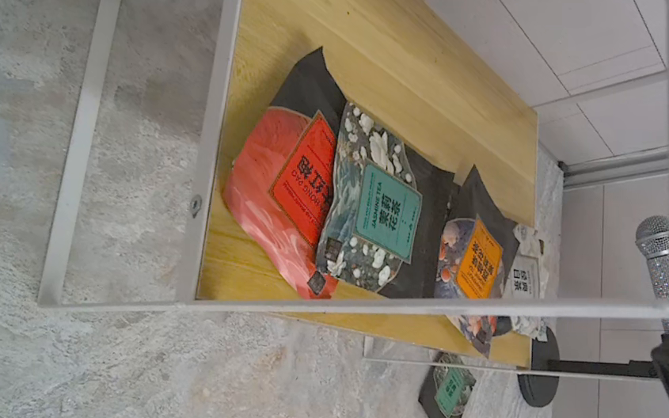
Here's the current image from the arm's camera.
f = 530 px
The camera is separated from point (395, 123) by 0.297 m.
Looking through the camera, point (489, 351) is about 0.336 m away.
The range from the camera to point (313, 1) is 0.262 m.
